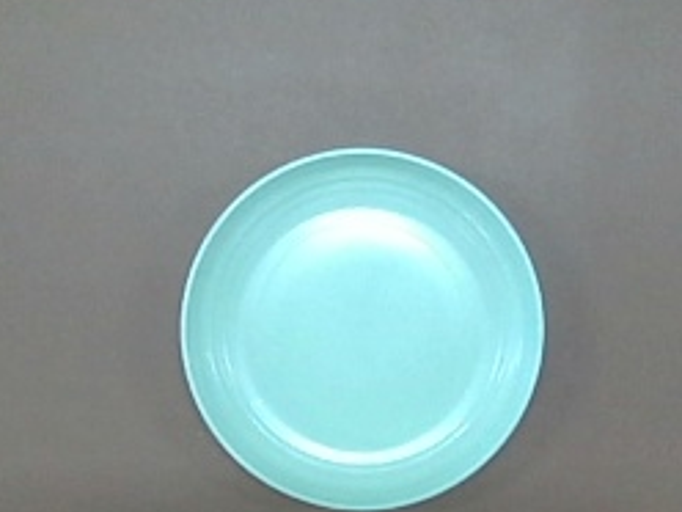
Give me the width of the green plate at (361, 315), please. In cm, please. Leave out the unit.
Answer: 19.6
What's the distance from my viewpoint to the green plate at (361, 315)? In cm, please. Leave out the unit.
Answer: 59.8
